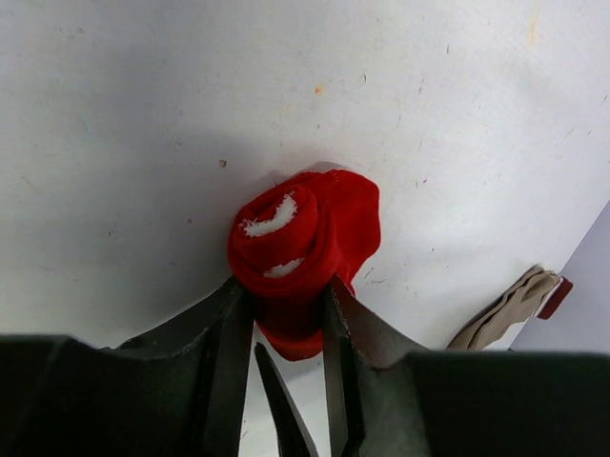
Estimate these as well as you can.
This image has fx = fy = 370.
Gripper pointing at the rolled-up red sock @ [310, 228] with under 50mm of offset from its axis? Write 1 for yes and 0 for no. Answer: 1
